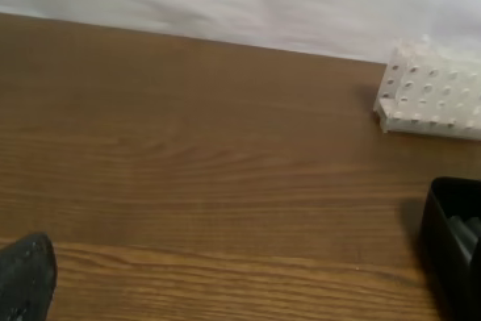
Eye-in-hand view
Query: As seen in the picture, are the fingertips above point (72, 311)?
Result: Yes.
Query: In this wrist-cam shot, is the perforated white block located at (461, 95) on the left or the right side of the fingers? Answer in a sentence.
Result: Relative to the end effector, the perforated white block located at (461, 95) falls on the right.
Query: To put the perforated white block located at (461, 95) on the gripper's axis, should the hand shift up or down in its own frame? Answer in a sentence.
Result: In the gripper's own frame, pointing straight at the perforated white block located at (461, 95) requires the gripper to move down.
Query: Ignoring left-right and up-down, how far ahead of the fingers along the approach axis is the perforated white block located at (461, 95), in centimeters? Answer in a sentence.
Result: The axial distance from the jaws to the perforated white block located at (461, 95) is 36.2 centimeters.
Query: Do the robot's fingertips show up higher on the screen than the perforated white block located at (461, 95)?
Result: No.
